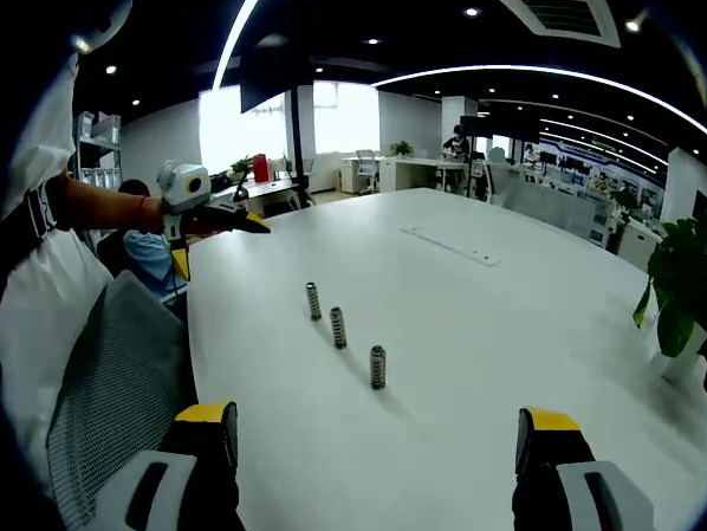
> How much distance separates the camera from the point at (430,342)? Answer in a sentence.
Seen from the camera, the point at (430,342) lies at a depth of 0.31 m.
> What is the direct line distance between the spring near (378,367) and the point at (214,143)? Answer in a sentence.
A straight line from the spring near (378,367) to the point at (214,143) would be 4.43 m long.
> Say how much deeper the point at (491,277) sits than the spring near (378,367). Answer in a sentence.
The point at (491,277) is farther from the camera than the spring near (378,367) by 0.21 m.
